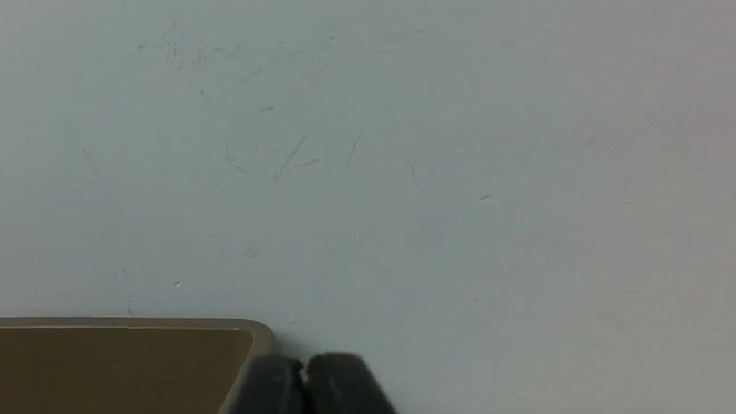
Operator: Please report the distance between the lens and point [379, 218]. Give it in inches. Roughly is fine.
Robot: 26 in, roughly.
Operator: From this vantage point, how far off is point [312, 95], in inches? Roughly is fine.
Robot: Maybe 24 in.
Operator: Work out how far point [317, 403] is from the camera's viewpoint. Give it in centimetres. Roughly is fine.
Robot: 10 cm, roughly.
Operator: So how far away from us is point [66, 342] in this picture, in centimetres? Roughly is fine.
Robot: Close to 69 cm.
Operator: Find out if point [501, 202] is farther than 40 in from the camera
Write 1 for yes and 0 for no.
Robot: 0
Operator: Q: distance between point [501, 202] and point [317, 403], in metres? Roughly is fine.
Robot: About 0.54 m, straight-line.
